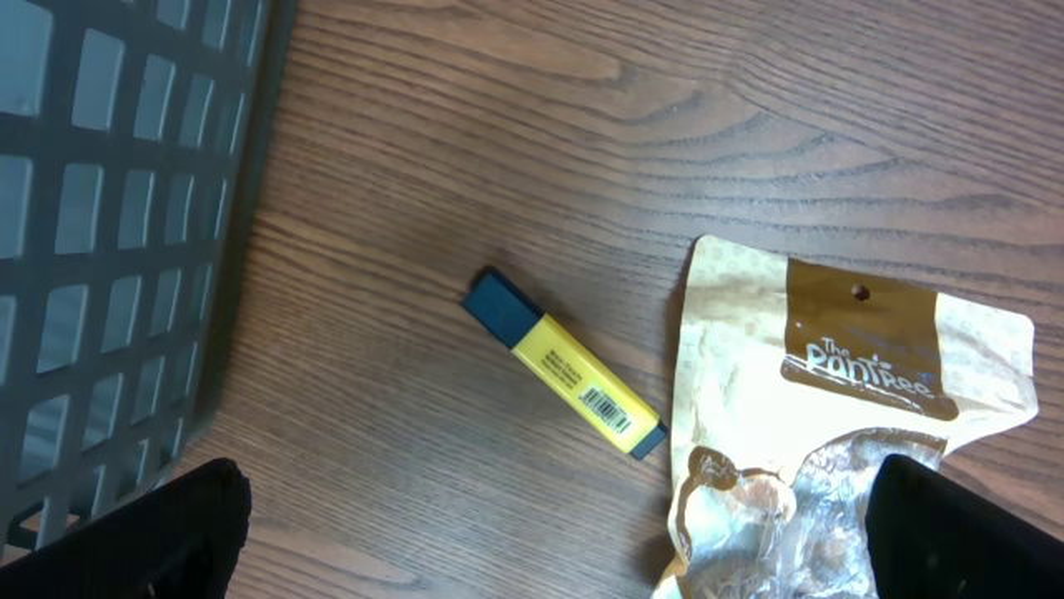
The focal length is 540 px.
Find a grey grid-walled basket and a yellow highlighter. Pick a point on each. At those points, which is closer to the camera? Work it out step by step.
Grey grid-walled basket: at (130, 74), depth ≈ 15.2 cm
Yellow highlighter: at (507, 313), depth ≈ 25.1 cm
Depths: 15.2 < 25.1
Answer: grey grid-walled basket
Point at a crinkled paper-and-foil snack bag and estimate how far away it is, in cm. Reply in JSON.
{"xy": [848, 368], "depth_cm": 22.4}
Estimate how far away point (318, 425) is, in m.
0.286
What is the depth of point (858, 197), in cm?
24.7
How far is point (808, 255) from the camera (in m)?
0.252
